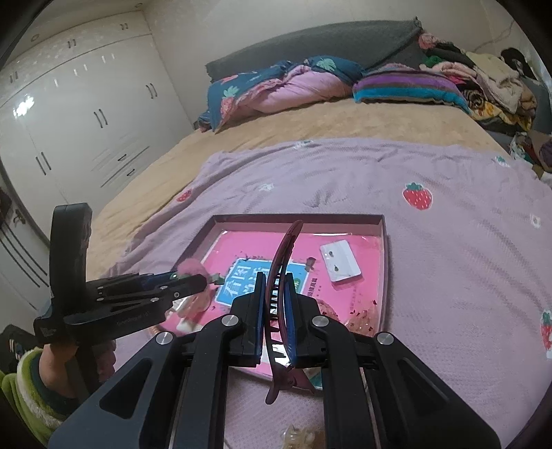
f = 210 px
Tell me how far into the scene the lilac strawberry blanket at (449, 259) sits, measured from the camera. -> Close to 21.0 cm.
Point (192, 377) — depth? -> Roughly 4.9 cm from the viewpoint.
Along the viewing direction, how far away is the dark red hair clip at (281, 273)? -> 11.7 cm.
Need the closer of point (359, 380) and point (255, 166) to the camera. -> Point (359, 380) is the nearer one.
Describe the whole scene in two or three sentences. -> A black gripper reaches over a bed, holding a dark reddish-brown curved item above an open box with a pink interior that contains several small items. A person's hand holds a black handle at the left. Folded bedding and a pile of clothes lie at the far end of the bed, and white cabinets stand to the left.
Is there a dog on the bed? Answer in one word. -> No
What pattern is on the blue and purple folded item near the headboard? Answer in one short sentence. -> It has horizontal stripes.
